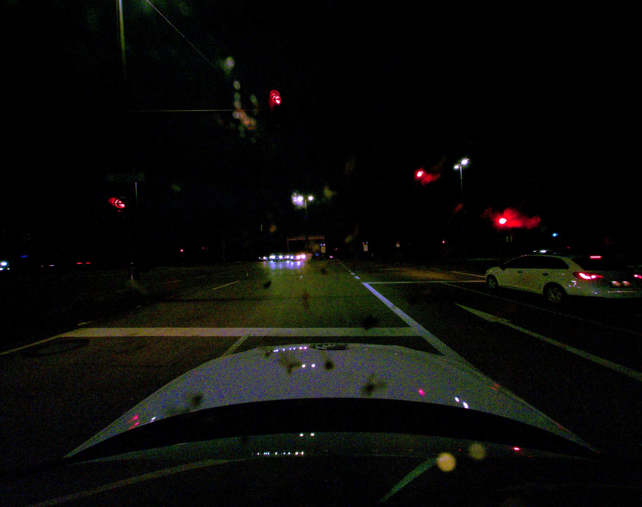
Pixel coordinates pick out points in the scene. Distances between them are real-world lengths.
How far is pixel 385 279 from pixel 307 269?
1055 cm

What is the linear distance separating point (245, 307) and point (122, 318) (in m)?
2.84

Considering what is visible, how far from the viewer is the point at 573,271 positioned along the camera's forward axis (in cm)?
623

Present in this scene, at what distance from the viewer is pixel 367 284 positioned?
1147 centimetres

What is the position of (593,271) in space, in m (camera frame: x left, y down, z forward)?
(-6.70, 0.47, 6.01)

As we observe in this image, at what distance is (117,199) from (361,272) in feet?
49.2

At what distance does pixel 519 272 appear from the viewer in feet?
25.7

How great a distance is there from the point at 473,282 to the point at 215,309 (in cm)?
1109

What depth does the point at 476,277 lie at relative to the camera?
530 inches

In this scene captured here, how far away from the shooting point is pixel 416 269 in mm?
20062

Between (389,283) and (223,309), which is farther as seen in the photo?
(389,283)

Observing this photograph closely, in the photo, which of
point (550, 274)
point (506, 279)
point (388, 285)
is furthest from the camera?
point (388, 285)

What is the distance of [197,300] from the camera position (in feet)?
26.5

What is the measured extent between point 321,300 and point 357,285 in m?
3.71

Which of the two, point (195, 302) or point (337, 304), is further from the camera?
point (195, 302)

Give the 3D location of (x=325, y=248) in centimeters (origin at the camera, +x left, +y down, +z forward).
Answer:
(-6, -120, 7275)

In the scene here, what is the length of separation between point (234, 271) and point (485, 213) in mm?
52726

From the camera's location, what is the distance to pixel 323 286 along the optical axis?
11.0 metres

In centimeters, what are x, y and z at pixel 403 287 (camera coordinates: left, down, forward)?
(-336, 150, 1040)

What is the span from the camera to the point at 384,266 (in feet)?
84.1

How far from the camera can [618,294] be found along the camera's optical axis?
5.79m

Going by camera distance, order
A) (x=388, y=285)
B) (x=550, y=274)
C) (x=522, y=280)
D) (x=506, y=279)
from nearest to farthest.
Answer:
(x=550, y=274), (x=522, y=280), (x=506, y=279), (x=388, y=285)
